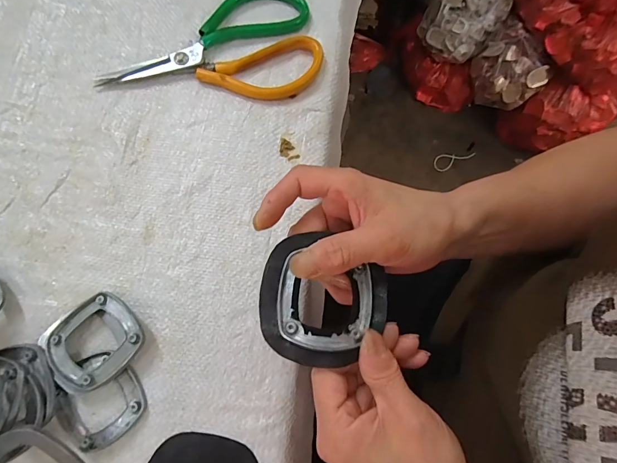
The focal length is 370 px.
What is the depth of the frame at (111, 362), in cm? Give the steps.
Edges: (52, 372), (134, 314)
Real size ~ 7.4 cm
Size in pixels = sqrt((134 - 52)**2 + (372 - 314)**2) = 100 px
Depth = focal length * real size / size in pixels = 370 * 7.4 / 100 = 27.4 cm
